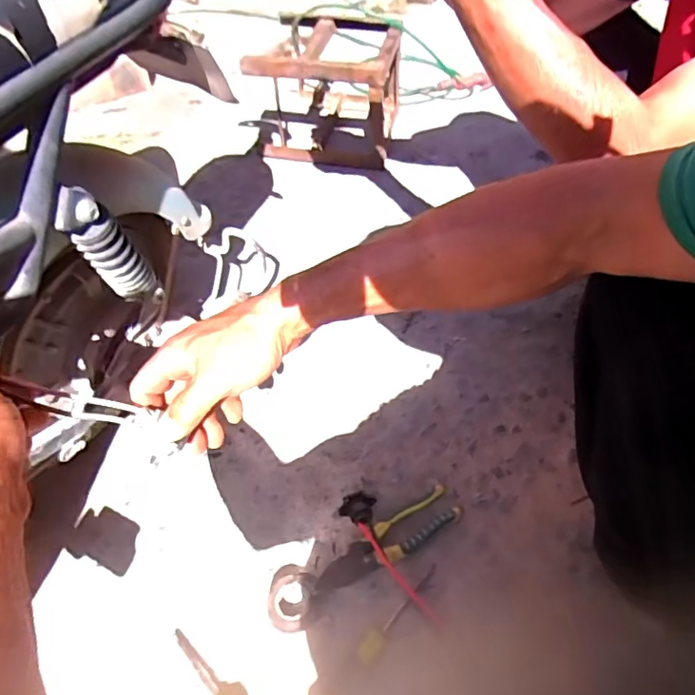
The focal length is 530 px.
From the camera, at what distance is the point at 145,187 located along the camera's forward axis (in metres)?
0.586

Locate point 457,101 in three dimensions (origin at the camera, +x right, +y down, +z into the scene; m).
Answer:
(0.293, -0.646, 1.365)

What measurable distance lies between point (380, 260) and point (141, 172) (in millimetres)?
364

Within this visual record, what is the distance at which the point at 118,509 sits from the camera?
708 mm

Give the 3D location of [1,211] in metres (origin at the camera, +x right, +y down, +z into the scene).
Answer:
(-0.294, -0.117, 0.487)

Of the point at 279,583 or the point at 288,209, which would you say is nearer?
the point at 279,583

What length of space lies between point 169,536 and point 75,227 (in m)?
0.395

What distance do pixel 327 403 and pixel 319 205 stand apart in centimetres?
49.8

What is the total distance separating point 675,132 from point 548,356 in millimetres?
425

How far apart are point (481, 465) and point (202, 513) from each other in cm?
36.0

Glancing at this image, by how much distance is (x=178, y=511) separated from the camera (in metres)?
0.686

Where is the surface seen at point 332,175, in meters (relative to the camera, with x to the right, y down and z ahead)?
(-0.028, -0.365, 1.132)

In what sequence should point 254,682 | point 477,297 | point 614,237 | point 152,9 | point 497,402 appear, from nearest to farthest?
1. point 614,237
2. point 477,297
3. point 152,9
4. point 254,682
5. point 497,402

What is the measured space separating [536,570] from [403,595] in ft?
0.531

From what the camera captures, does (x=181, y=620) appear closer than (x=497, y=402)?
Yes

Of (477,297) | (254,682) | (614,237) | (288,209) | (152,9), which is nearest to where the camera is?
(614,237)

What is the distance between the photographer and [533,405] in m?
0.749

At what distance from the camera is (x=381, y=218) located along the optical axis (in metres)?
1.059

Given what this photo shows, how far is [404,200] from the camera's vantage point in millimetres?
1106

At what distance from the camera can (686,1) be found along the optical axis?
0.490 meters

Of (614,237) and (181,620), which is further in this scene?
(181,620)

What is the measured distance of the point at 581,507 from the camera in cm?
65.0

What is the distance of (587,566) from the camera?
61.1 cm
